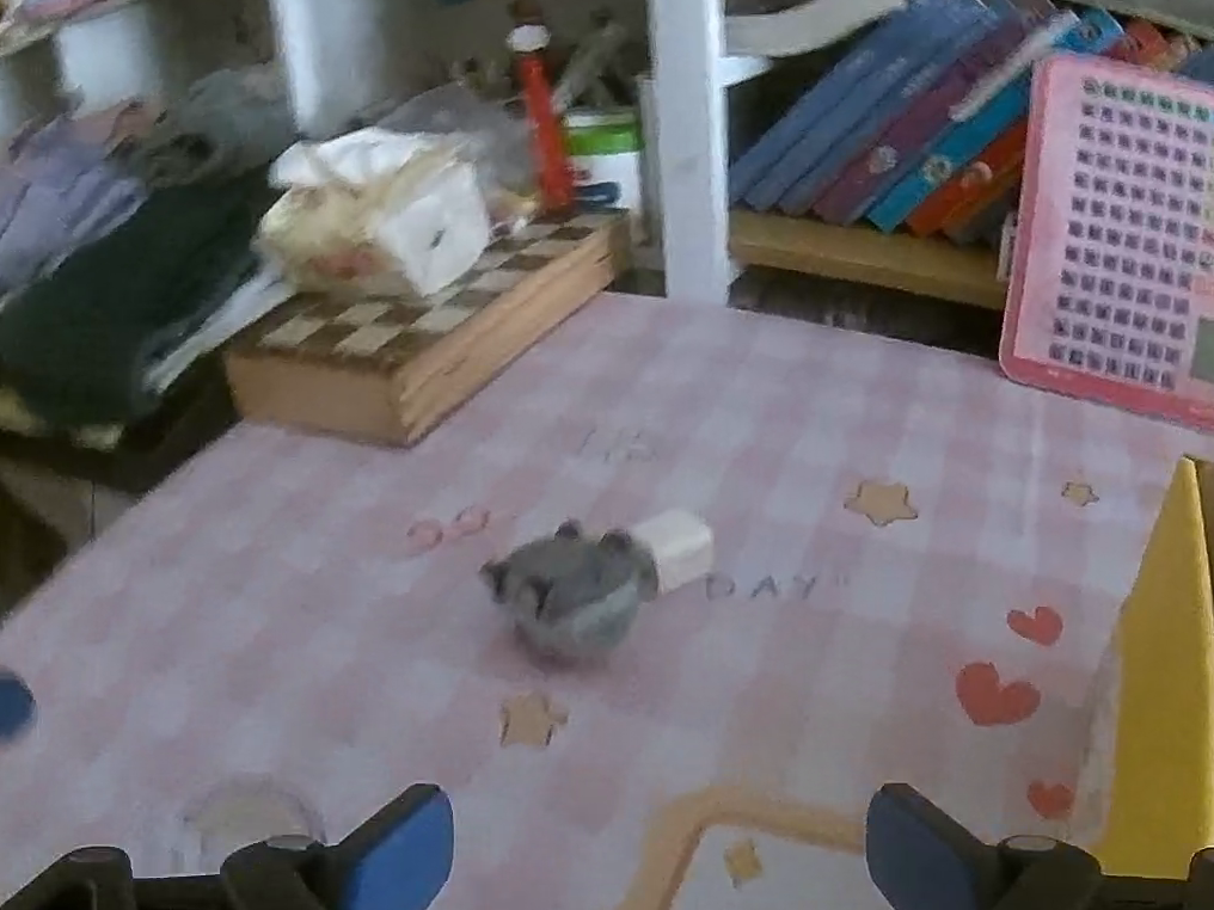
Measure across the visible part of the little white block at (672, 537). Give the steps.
Physical size ≈ 3.1 cm
Edge pixels: (661, 514), (694, 580)
Size in the image = sqrt((694 - 661)^2 + (580 - 514)^2) = 74 px
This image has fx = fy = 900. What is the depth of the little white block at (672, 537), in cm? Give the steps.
Distance = focal length * physical size / size in the image = 900 * 3.1 / 74 = 37.7 cm
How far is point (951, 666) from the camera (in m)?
0.341
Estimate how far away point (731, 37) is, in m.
0.506
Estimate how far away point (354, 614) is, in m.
0.379
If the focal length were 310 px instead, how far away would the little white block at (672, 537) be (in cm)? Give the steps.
Distance = focal length * physical size / size in the image = 310 * 3.1 / 74 = 13.0 cm
